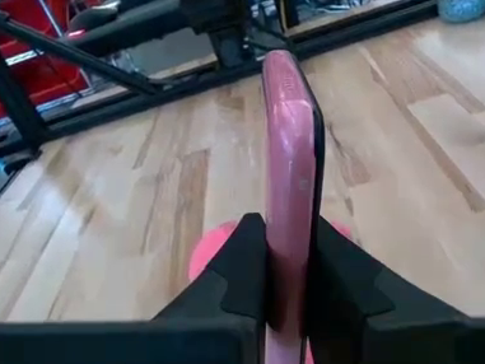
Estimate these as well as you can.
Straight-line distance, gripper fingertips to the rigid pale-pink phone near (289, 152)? 4.5 centimetres
